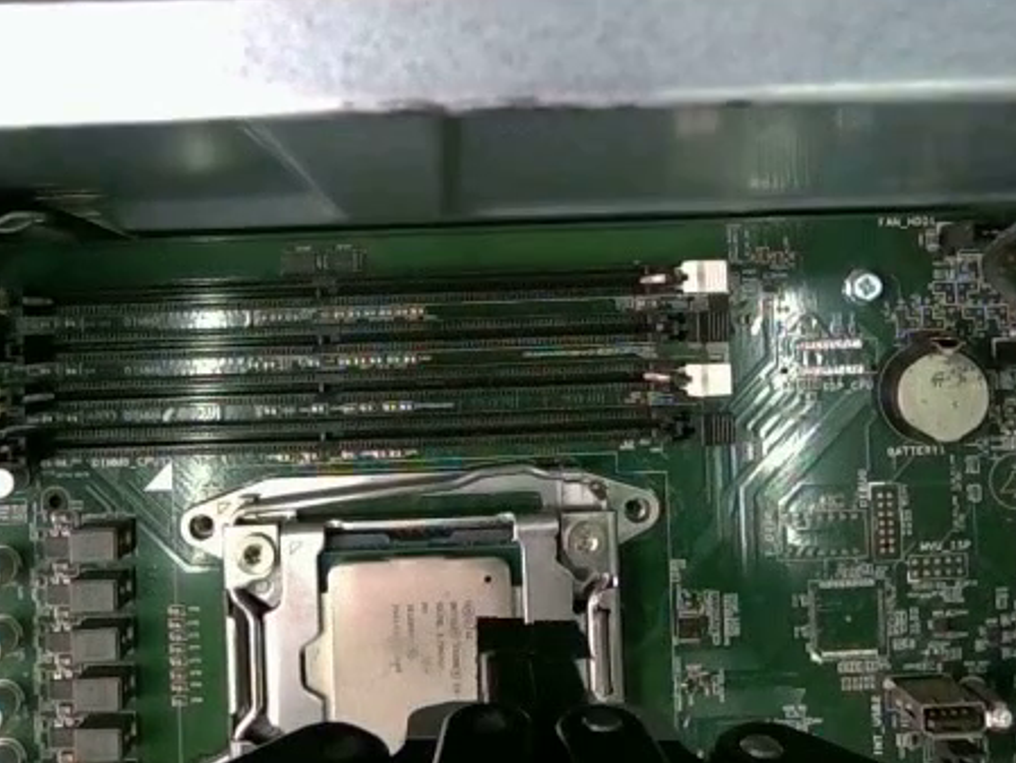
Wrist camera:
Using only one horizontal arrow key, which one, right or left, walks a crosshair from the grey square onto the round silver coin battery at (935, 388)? Right.
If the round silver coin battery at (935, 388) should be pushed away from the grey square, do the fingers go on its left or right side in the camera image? Left.
